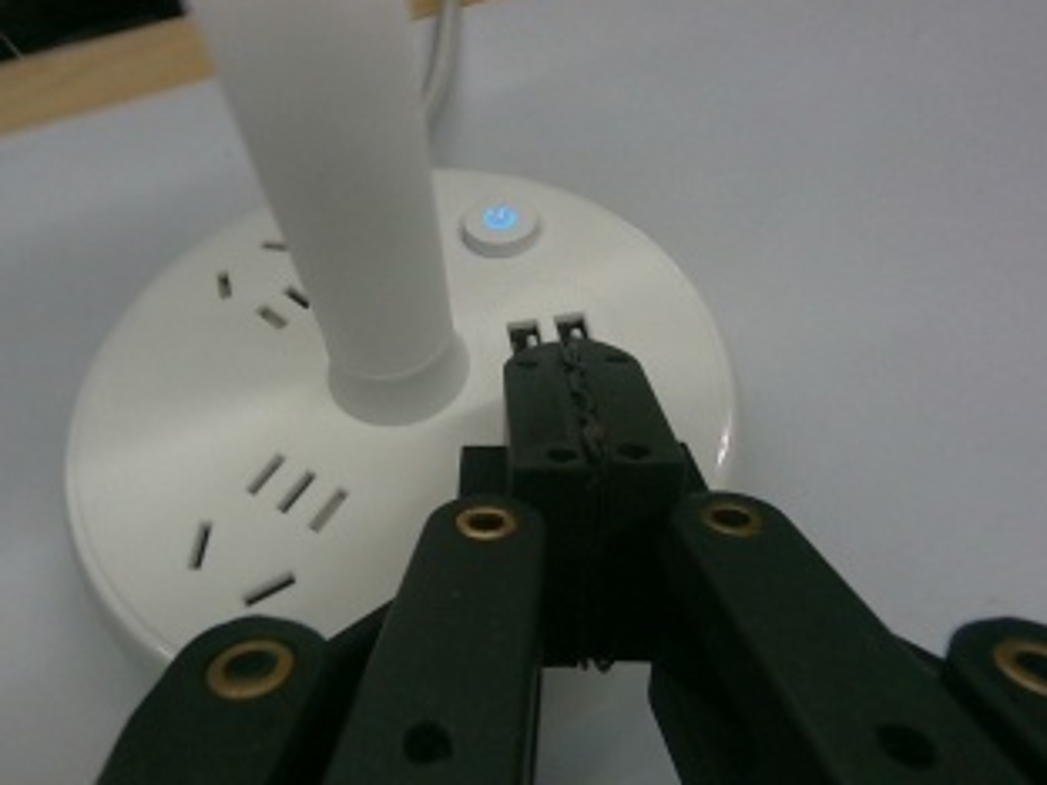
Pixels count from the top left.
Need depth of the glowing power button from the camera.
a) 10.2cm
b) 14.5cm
b) 14.5cm
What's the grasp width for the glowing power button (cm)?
1.5cm.
